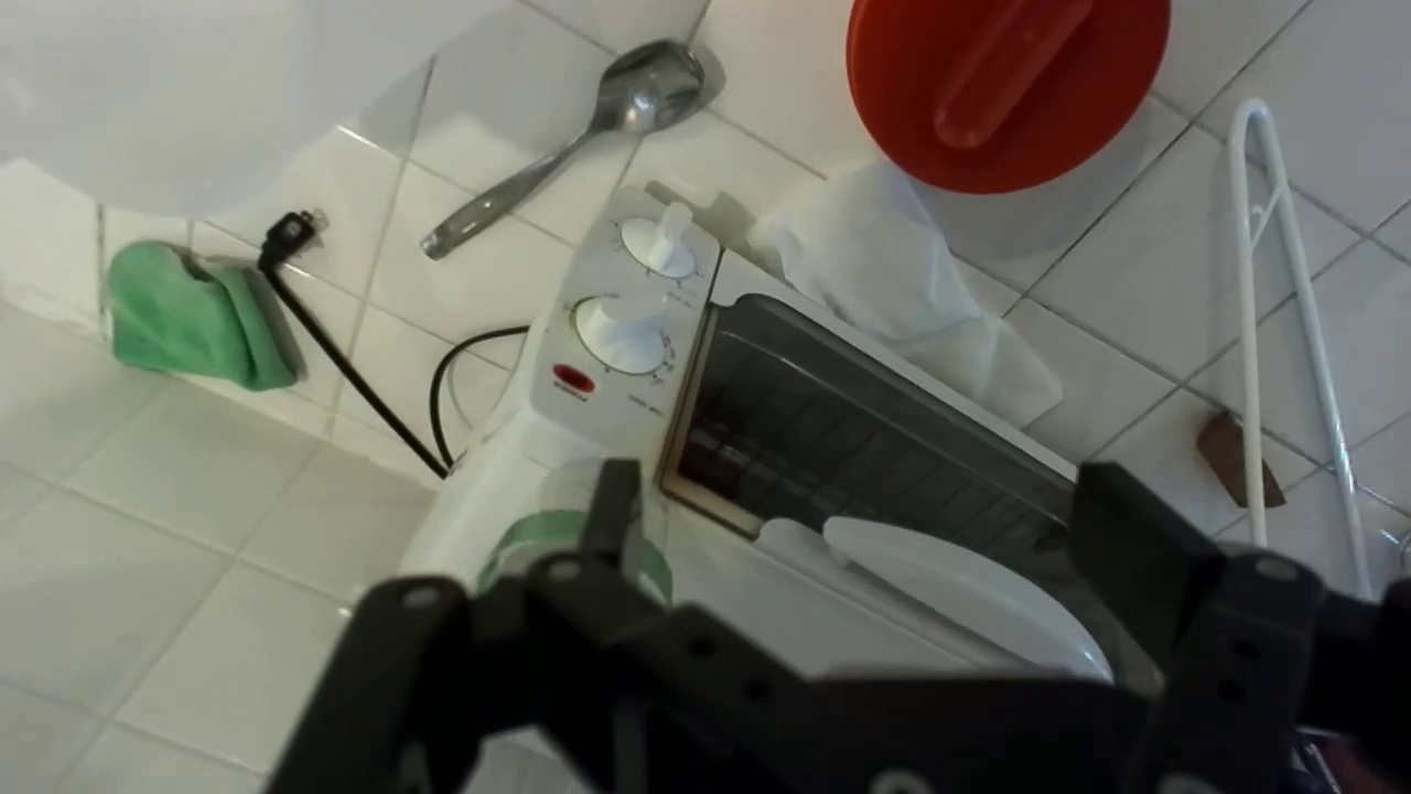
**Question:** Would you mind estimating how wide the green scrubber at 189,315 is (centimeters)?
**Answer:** approx. 11.3 centimetres

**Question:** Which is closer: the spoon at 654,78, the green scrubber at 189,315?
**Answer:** the spoon

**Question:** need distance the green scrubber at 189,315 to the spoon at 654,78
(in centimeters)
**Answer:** approx. 35.1 centimetres

